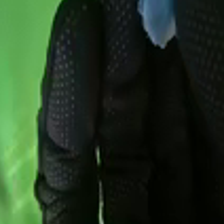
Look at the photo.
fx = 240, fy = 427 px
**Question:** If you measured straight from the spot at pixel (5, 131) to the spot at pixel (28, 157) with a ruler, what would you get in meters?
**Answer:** 0.12 meters

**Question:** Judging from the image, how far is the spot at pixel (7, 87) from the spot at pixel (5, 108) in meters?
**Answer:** 0.06 meters

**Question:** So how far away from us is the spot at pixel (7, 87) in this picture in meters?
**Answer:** 1.20 meters

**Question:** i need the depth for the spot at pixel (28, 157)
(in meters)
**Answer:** 1.25 meters

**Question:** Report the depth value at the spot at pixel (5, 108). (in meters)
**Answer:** 1.22 meters

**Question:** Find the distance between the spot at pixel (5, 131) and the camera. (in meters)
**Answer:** 1.23 meters

